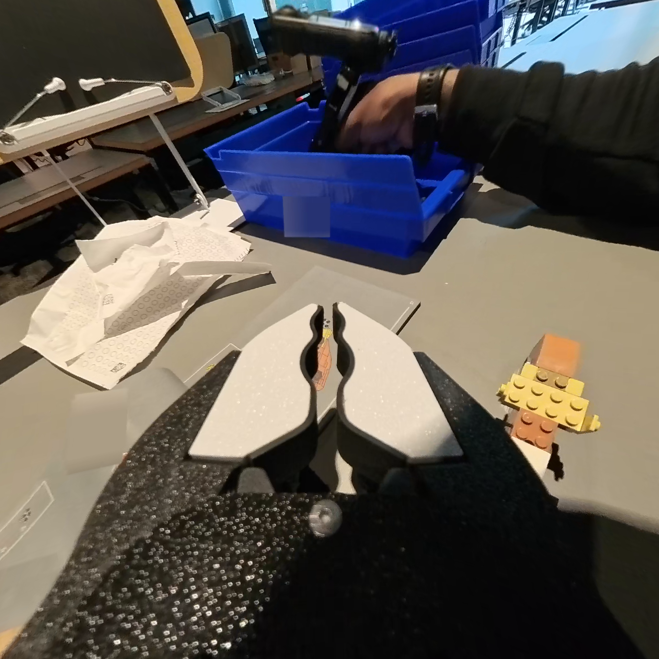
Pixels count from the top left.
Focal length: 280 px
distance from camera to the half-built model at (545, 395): 14 cm
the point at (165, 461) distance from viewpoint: 6 cm
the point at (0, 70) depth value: 30 cm
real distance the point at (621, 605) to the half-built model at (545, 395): 9 cm
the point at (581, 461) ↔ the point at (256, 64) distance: 316 cm
